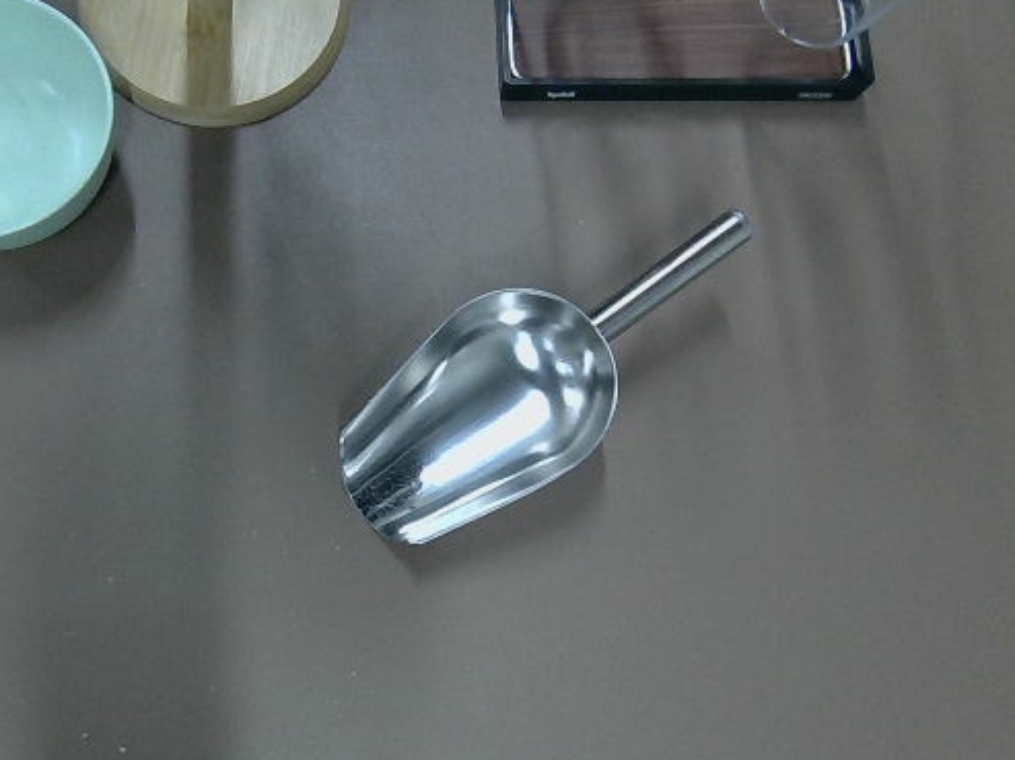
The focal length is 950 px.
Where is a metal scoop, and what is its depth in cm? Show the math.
Position in the image: (482, 415)
Endpoints: (482, 295), (610, 423)
Span in the image = sqrt((610 - 482)**2 + (423 - 295)**2) = 181 px
Physical span ~ 9.1 cm
Depth = focal length * physical span / span in the image = 950 * 9.1 / 181 = 47.8 cm
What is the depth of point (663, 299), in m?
0.48
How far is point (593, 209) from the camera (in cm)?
53.0
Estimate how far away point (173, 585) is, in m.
0.48
